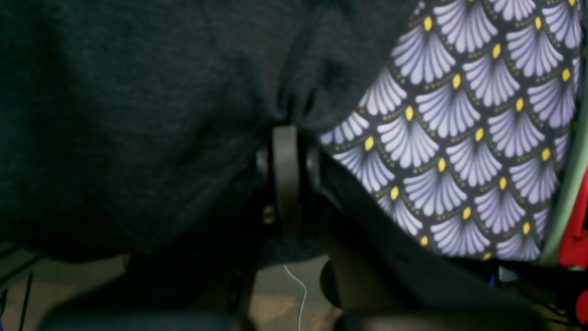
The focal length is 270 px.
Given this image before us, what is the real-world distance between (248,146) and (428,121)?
0.278ft

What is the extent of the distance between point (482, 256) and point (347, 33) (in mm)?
128

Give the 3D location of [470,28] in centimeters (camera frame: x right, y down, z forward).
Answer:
(8.1, -6.3, 12.1)

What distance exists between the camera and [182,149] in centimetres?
10.0

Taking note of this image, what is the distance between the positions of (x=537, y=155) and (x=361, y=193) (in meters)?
0.118

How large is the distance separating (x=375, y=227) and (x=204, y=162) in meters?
0.068

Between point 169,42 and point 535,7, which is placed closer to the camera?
point 169,42

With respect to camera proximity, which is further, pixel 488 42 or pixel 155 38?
pixel 488 42

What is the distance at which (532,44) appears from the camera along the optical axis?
0.125 meters

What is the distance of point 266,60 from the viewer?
9.9 cm

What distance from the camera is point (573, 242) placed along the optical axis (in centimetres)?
13.8

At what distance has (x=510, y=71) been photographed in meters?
0.126

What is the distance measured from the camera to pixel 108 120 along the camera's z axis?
0.094 m

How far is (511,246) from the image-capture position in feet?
0.445

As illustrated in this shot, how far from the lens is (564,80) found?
128 mm

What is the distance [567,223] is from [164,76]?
0.673 ft

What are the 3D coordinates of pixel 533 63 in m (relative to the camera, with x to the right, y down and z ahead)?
(0.116, -0.049, 0.126)

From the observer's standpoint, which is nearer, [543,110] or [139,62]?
[139,62]

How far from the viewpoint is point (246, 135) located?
104 millimetres

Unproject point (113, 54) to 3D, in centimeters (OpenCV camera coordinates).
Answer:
(-6.3, -3.8, 9.3)

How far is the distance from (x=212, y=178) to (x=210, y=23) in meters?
0.057
